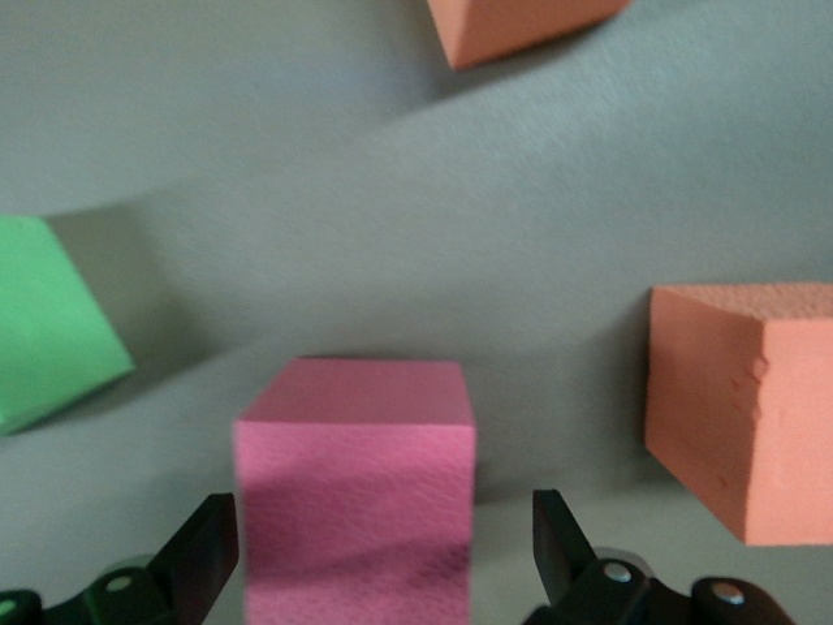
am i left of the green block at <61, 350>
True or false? False
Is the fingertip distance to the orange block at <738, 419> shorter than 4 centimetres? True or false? False
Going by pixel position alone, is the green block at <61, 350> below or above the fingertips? Above
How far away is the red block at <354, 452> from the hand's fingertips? 5.1 centimetres
